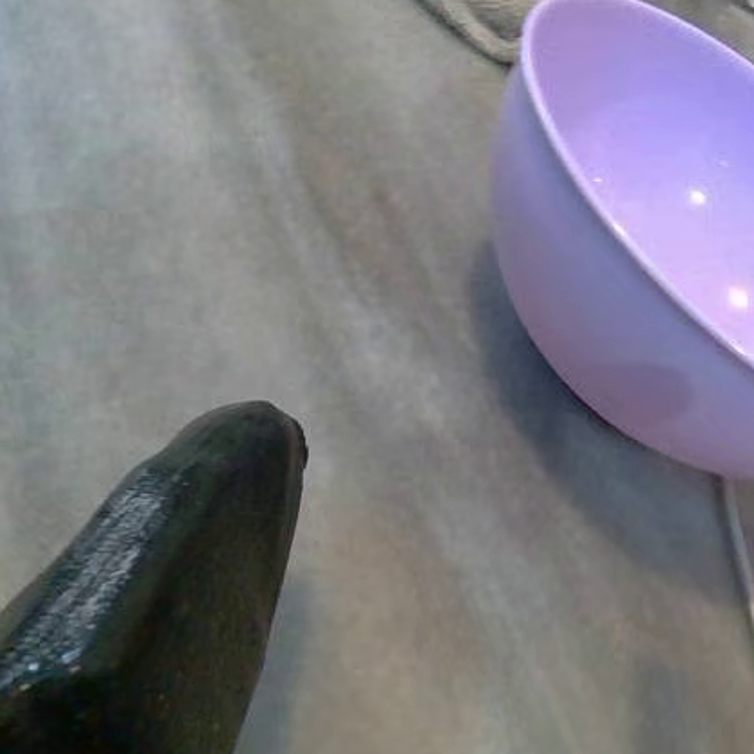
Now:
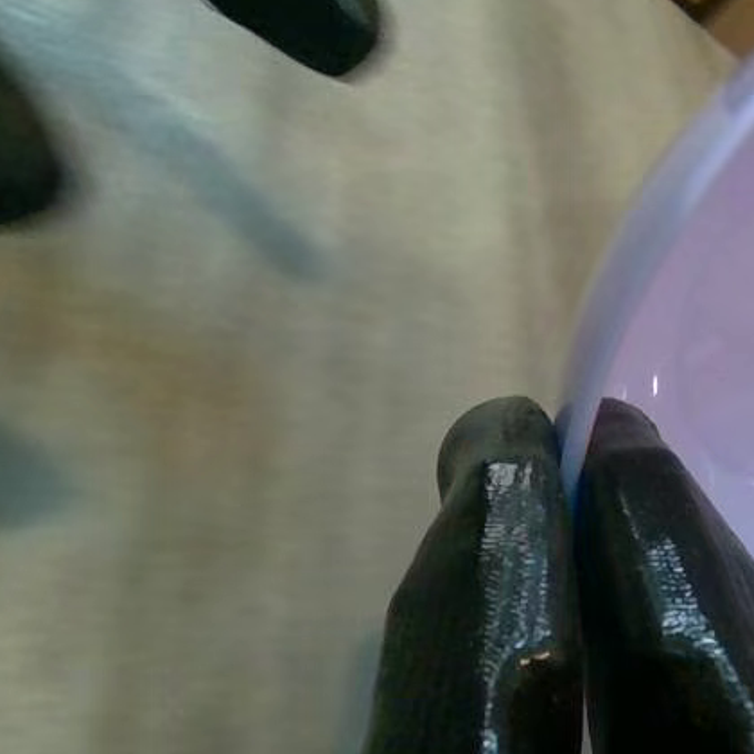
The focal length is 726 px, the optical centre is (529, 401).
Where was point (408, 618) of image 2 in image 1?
on the gripper
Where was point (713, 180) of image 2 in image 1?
moved
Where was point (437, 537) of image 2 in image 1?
on the gripper
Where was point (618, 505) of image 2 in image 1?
on the gripper
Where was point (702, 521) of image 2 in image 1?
on the gripper
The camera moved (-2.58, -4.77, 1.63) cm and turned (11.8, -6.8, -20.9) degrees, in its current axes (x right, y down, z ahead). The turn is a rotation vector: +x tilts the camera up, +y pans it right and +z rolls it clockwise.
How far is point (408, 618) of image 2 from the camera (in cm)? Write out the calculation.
In image 1: it moves with the camera, so can't triangulate
Depth by eye ~ 6.0 cm
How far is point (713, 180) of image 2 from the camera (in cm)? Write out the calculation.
In image 1: it moved, so can't triangulate
Depth by eye ~ 6.7 cm
